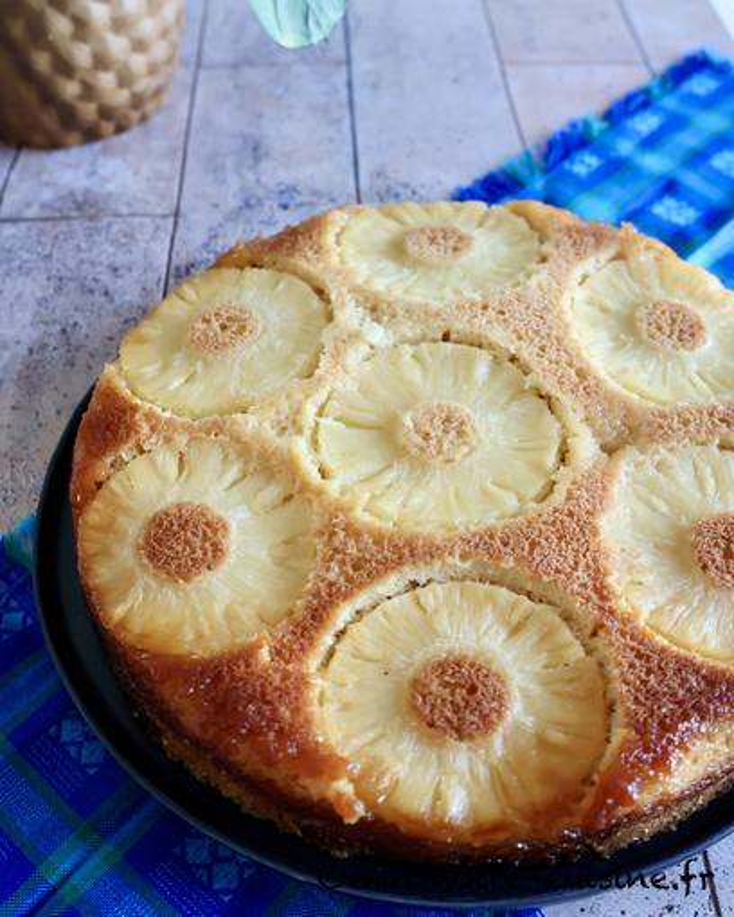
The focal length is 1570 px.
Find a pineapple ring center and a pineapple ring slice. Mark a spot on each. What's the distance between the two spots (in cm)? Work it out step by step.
Pineapple ring center: at (459, 696), depth: about 43.9 cm
Pineapple ring slice: at (465, 707), depth: about 43.8 cm
Difference in the image plane: about 0.3 cm
Depth difference = 43.9 - 43.8 = 0.1 cm
Total distance = sqrt(difference in the image plane^2 + depth difference^2) = sqrt(0.3^2 + 0.1^2) = 0.3 cm
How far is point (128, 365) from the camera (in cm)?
52.5
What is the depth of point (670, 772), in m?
0.43
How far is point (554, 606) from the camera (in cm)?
46.4
